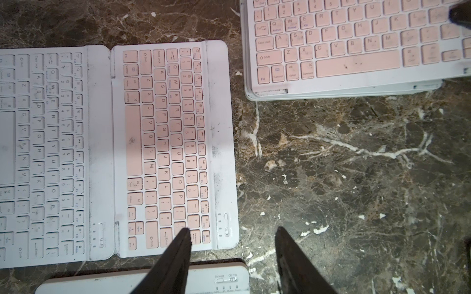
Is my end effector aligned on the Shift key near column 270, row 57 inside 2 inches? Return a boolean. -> false
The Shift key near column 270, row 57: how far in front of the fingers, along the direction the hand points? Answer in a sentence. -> The forward distance from the fingertips along the gripper's pointing direction to the Shift key near column 270, row 57 is 6.7 inches.
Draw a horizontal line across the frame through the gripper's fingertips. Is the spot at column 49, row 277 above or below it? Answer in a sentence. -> The spot at column 49, row 277 appears below the gripper's fingertips in the frame.
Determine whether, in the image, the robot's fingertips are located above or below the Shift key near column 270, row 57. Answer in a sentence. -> In the image, the robot's fingertips are below the Shift key near column 270, row 57.
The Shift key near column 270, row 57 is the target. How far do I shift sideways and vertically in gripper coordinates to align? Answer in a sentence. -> To center the Shift key near column 270, row 57 on the tool axis, the gripper moves 1.9 inches to the right and 3.3 inches up.
